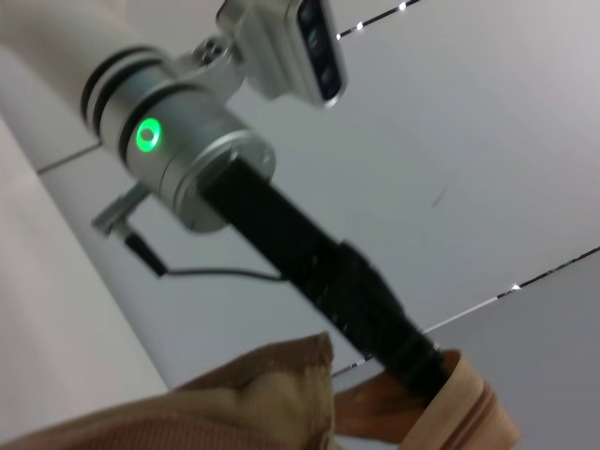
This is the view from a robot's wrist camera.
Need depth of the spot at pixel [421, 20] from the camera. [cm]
67.1 centimetres.
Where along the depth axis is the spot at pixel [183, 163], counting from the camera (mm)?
224 millimetres.
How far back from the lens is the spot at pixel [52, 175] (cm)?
70.9 centimetres.
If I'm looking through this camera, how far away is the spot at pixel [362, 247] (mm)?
725 millimetres.
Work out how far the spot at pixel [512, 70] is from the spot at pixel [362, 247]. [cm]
28.1 centimetres.
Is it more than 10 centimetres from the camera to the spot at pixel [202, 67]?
Yep.
